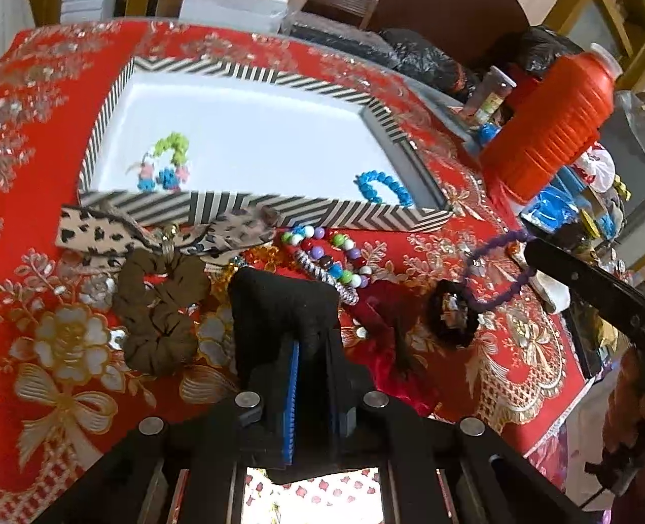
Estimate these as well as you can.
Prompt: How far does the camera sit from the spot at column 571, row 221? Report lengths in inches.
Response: 16.7 inches or so.

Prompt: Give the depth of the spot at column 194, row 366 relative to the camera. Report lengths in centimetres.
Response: I'd say 16.1 centimetres.

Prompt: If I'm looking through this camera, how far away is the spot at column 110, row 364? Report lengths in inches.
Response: The camera is 5.5 inches from the spot at column 110, row 364.

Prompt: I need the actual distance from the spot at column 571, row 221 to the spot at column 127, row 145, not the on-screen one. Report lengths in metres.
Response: I'd say 0.652 metres.

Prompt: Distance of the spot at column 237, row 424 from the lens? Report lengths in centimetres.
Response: Estimated at 6.9 centimetres.

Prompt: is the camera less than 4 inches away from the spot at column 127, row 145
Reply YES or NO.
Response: NO

